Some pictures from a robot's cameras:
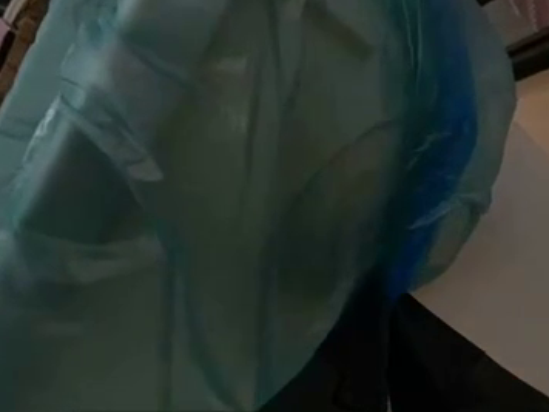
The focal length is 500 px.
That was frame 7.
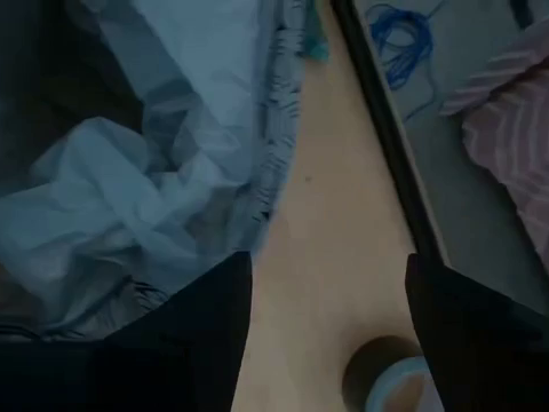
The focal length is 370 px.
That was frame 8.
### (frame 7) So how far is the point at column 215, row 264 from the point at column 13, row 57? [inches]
104.2 inches

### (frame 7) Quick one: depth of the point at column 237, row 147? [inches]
4.1 inches

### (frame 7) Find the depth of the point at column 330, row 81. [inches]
3.9 inches

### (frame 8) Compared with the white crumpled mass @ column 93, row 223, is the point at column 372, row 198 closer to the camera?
nope

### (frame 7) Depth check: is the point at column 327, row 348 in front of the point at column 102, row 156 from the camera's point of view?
yep

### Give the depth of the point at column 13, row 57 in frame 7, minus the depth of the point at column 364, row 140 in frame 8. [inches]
78.3 inches

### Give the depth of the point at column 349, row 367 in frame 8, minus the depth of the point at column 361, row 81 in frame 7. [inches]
10.8 inches

